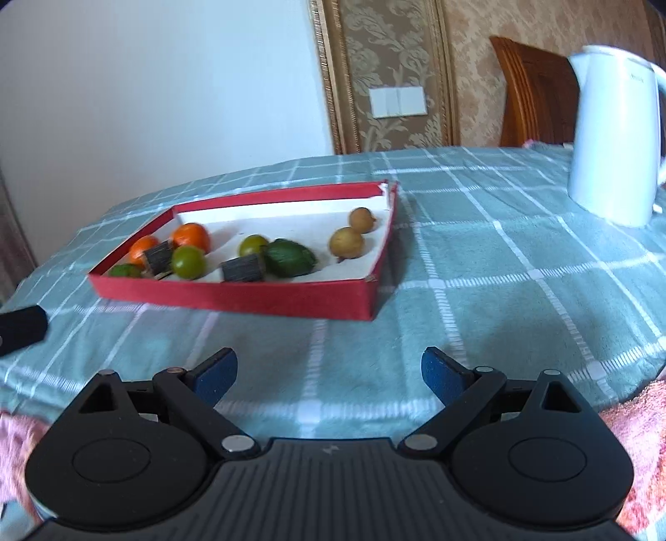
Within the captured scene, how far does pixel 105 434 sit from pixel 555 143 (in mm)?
1285

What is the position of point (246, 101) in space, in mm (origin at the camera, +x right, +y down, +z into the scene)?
(-241, -509, 775)

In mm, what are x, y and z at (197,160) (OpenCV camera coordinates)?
(-399, -354, 835)

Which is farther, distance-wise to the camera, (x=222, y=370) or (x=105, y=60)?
(x=105, y=60)

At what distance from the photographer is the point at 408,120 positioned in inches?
31.96

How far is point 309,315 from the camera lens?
212 millimetres

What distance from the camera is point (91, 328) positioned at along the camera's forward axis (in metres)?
0.243

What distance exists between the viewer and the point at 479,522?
3.3 centimetres

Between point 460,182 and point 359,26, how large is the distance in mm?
606

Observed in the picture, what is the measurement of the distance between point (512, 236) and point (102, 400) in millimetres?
327

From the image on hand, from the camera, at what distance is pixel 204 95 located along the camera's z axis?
0.738m

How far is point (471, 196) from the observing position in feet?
1.182

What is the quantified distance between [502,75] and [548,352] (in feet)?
3.687

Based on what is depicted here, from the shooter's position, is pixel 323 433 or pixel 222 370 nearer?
pixel 222 370

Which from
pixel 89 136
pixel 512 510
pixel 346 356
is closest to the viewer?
pixel 512 510

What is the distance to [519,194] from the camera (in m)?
0.350

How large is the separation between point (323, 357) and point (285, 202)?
234 mm

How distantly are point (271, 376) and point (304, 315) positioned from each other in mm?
52

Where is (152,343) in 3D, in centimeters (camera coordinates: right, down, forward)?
(-14.1, 5.2, 21.6)

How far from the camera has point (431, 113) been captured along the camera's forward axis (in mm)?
812

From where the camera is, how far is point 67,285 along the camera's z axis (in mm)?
339

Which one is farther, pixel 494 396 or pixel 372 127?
pixel 372 127

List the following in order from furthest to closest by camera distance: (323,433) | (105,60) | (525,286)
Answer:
(105,60)
(525,286)
(323,433)
